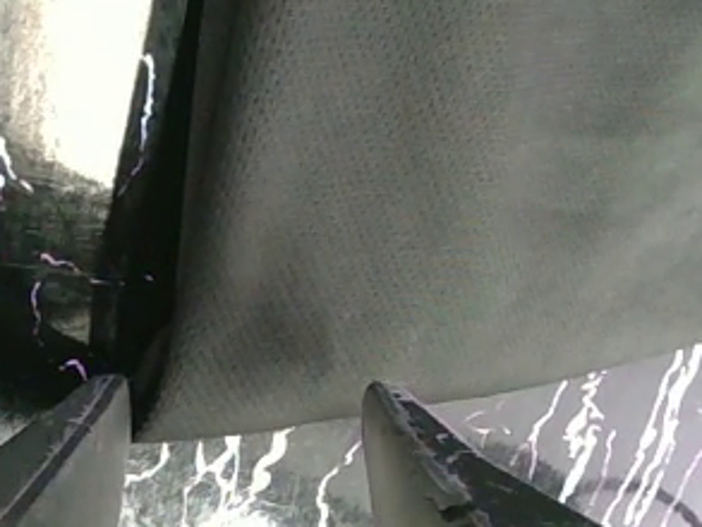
1. For the spot at 353,350 and the spot at 97,192, whose distance to the camera is larger? Reply in plain English.
That's the spot at 353,350.
2. What depth does the camera see the spot at 604,13 at? Reply in plain English.
The camera is 17.4 centimeters from the spot at 604,13.
3. depth from camera for the spot at 68,410
Reply in plain English.
12.7 centimeters, roughly.
4. I'm wondering how far the spot at 434,362 is from the spot at 116,391. Reply in plain English.
The distance is about 6.6 centimeters.
